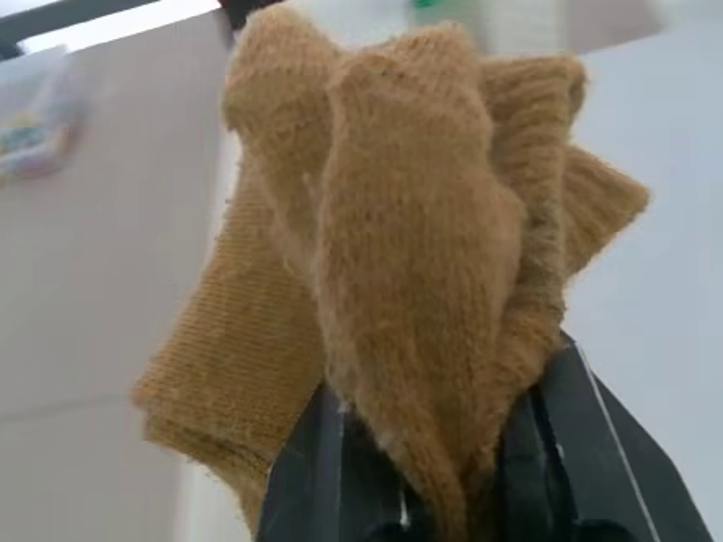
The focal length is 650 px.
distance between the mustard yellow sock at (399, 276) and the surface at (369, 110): 0.018 meters.
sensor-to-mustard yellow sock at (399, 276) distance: 0.061 meters.
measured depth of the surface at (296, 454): 0.064 meters.
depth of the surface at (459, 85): 0.072 meters.
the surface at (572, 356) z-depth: 0.070 meters.
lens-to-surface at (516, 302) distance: 0.068 meters.
